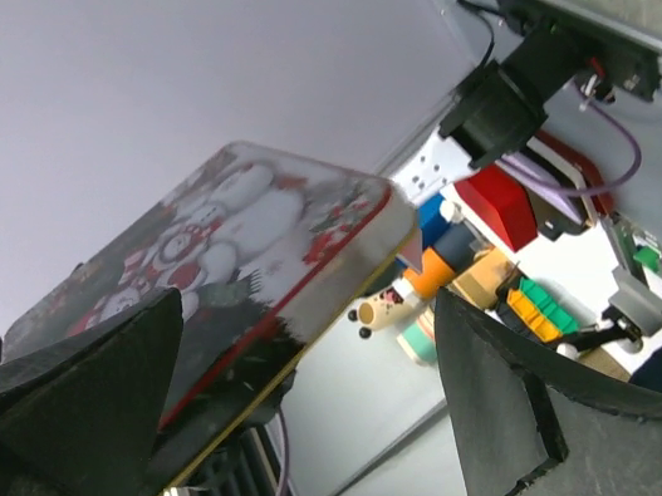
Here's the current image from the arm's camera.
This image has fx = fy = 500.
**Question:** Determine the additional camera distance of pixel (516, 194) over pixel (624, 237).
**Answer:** 5.4 inches.

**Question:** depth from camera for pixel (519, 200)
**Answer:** 40.8 inches.

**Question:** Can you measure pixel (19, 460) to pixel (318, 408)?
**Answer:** 107.9 inches.

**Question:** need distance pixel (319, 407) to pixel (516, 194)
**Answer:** 77.2 inches.

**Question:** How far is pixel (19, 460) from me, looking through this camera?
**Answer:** 2.8 inches.

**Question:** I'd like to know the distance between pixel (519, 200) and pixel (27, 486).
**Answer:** 42.1 inches.

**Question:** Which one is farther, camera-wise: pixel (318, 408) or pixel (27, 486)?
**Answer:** Pixel (318, 408).

